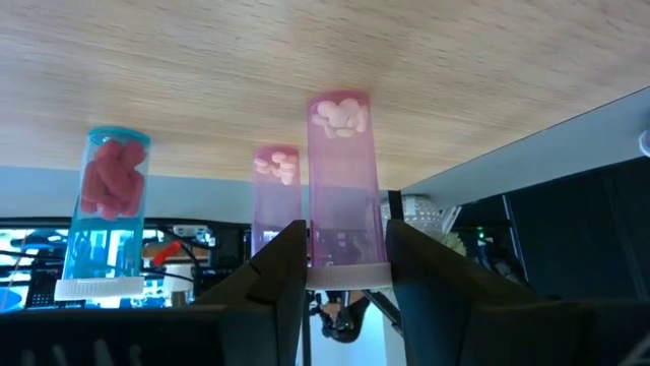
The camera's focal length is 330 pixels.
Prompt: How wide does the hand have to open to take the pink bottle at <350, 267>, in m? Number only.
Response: 0.022

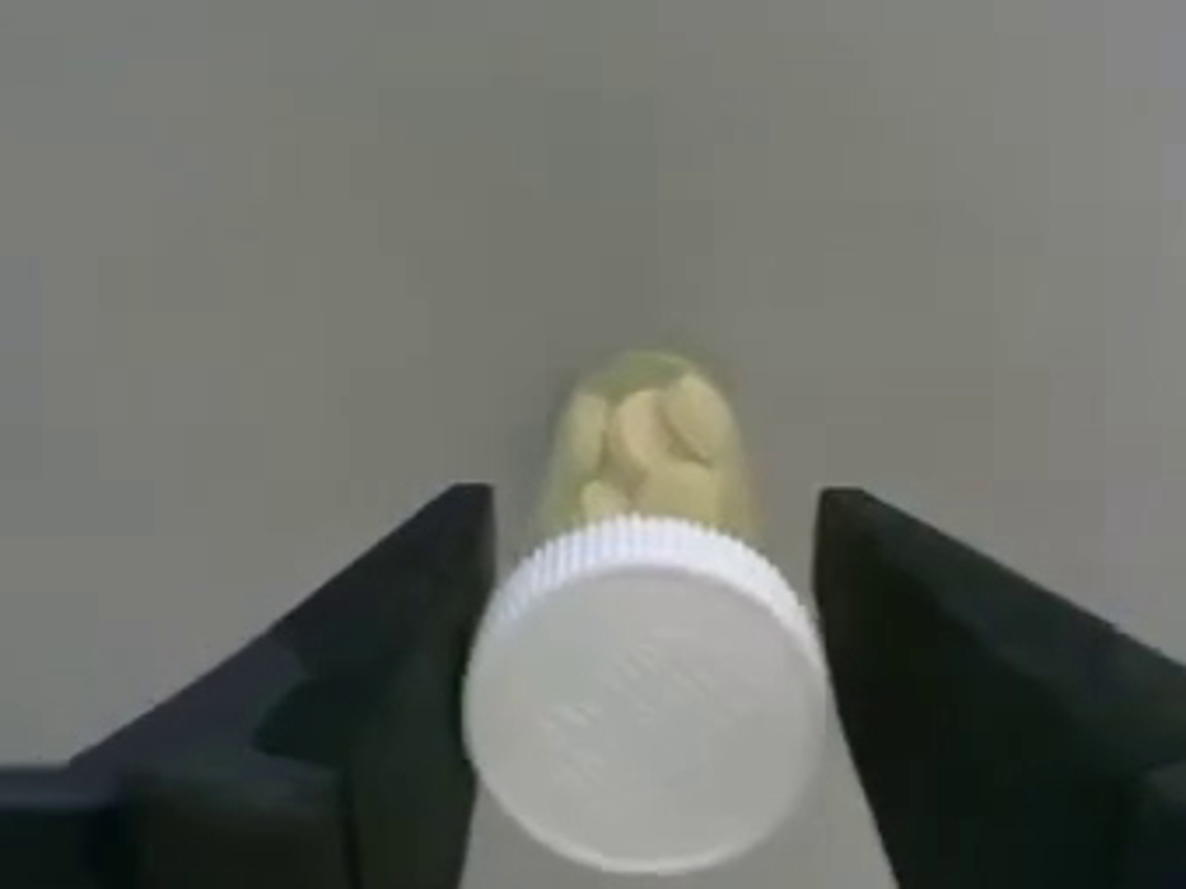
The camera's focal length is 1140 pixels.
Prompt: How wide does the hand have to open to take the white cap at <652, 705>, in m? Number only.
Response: 0.025

